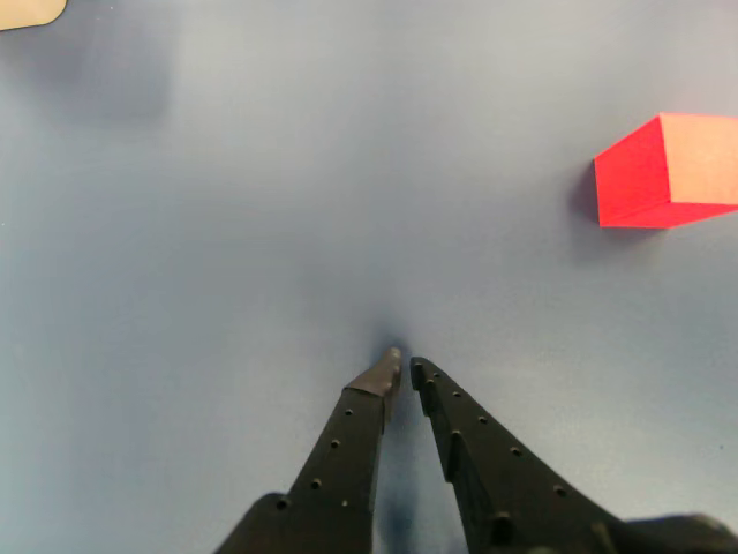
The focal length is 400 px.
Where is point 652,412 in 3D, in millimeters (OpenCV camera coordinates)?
(104, 47, 146)

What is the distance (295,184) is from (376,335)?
0.071m

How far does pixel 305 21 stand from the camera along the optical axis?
177 millimetres

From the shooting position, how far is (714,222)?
0.502ft

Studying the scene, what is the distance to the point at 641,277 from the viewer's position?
0.501 feet

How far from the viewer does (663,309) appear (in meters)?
0.151

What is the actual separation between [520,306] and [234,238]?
0.118m

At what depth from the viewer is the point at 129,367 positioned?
0.534ft

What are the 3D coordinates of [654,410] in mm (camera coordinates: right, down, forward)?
(105, 47, 146)

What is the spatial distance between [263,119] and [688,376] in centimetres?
19.5

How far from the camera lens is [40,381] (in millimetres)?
165

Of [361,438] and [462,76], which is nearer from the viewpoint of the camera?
[361,438]

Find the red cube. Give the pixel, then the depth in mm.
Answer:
(667,171), 121 mm

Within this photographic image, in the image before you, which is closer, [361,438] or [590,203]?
[361,438]

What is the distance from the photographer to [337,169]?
0.549 ft

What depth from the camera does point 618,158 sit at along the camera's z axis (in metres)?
0.144

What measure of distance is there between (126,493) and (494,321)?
0.519 ft
